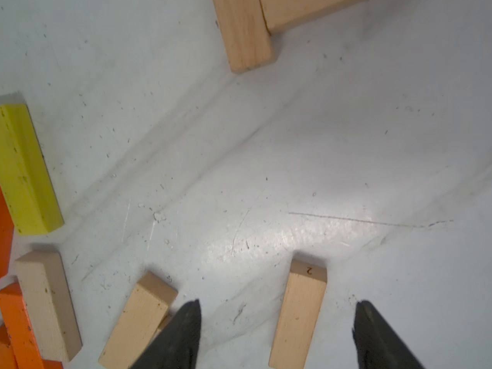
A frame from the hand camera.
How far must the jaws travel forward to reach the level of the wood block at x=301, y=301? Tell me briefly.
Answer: 5.1 centimeters or so.
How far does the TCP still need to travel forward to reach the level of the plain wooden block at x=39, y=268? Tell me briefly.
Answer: Roughly 8.2 centimeters.
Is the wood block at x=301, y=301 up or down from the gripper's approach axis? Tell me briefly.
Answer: It's down in the gripper's frame.
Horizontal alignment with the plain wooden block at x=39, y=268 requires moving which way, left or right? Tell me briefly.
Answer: left
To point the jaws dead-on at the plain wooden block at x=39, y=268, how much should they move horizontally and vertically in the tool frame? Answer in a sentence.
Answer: It's 18.5 centimeters to the left and 6.6 centimeters down in the gripper's frame.
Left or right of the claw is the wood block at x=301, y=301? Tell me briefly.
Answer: Pretty sure it's right.
